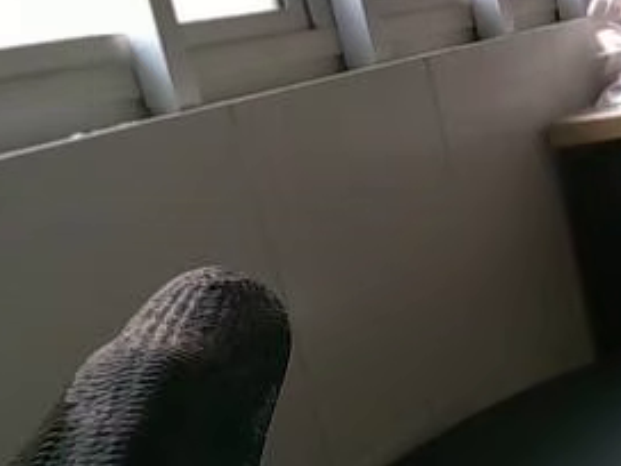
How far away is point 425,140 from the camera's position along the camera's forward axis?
690mm

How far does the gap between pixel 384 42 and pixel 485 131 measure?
4.30 inches

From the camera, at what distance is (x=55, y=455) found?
7.1cm

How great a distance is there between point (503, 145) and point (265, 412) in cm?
69.2

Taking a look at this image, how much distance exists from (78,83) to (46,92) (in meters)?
0.02

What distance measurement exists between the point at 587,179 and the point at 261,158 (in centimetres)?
36.4

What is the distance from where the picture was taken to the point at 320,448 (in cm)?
57.0

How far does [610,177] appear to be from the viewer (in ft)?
2.59

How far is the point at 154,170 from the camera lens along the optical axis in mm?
506

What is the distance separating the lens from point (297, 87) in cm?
59.1

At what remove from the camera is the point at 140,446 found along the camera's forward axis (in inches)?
2.85

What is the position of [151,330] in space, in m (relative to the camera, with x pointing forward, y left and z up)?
(0.088, 0.014, -0.009)

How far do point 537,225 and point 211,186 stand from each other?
1.189ft

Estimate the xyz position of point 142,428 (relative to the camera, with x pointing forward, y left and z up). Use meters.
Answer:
(0.074, 0.012, -0.015)

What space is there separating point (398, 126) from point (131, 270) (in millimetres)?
251

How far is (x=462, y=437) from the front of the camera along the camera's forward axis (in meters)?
0.61

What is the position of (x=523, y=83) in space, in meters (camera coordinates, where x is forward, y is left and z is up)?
(0.789, -0.184, 0.130)

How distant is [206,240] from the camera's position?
526mm
